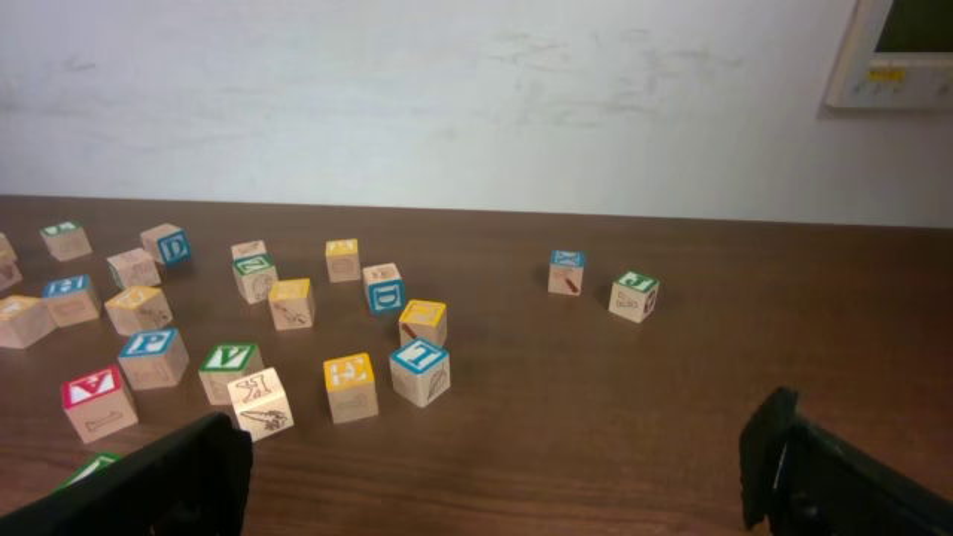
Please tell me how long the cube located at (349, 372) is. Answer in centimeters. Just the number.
4.1
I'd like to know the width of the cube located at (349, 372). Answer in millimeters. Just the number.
29
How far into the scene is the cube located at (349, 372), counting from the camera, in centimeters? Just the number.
31.7
